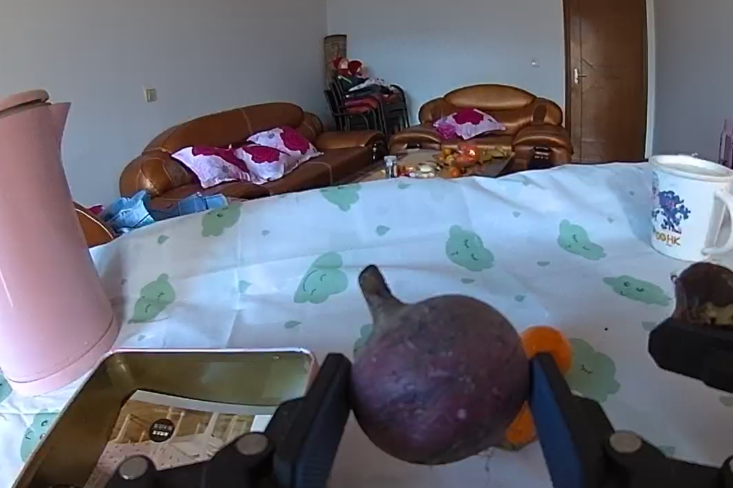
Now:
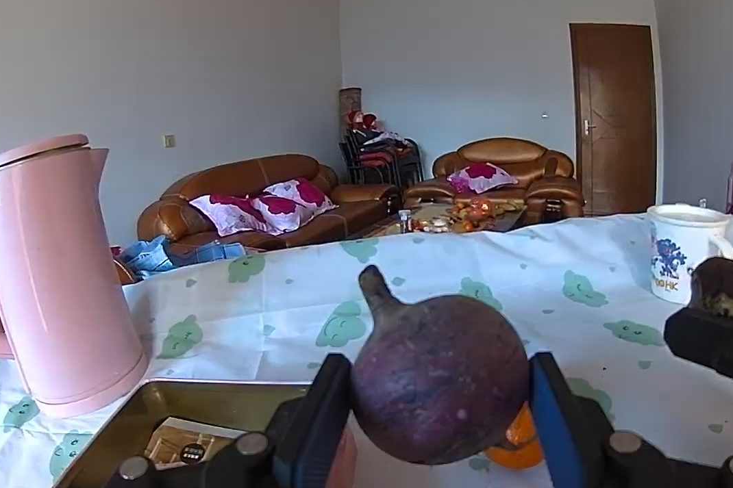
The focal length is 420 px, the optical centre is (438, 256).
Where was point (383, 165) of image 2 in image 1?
[368, 112]
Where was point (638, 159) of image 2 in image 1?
[629, 110]
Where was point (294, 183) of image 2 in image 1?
[278, 131]
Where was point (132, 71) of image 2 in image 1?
[111, 27]
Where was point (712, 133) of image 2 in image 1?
[705, 88]
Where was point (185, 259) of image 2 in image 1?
[167, 213]
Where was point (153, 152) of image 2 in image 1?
[133, 106]
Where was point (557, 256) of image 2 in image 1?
[552, 204]
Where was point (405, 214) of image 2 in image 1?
[390, 160]
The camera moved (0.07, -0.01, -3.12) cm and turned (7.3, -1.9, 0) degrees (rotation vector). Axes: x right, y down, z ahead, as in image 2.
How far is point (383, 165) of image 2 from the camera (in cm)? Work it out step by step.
Match in image 1: (368, 112)
Lens distortion: too large to triangulate
Estimated depth ≈ 404.0 cm
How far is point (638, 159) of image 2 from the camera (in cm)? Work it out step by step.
Match in image 1: (629, 110)
Lens distortion: too large to triangulate
Estimated depth ≈ 394.8 cm
